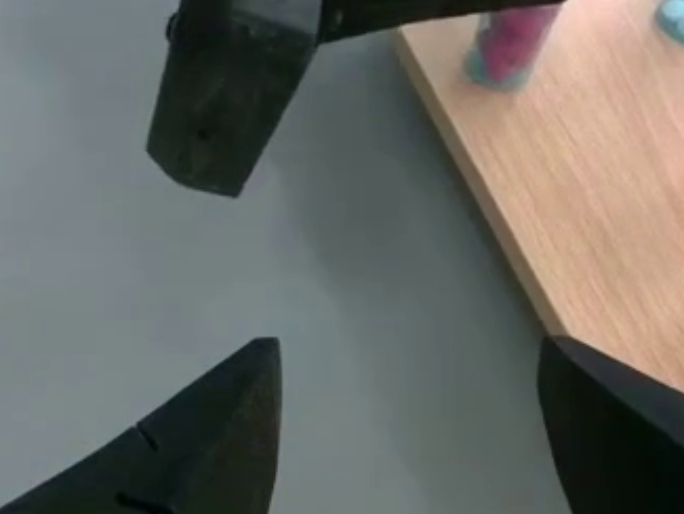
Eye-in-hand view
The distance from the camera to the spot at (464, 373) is 0.25 m.
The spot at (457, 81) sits 0.24 m from the camera.
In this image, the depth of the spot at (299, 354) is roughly 0.25 m.
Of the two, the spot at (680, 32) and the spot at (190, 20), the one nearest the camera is the spot at (190, 20).
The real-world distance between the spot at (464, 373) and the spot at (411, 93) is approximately 0.12 m.
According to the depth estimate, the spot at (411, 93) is 0.29 m from the camera.
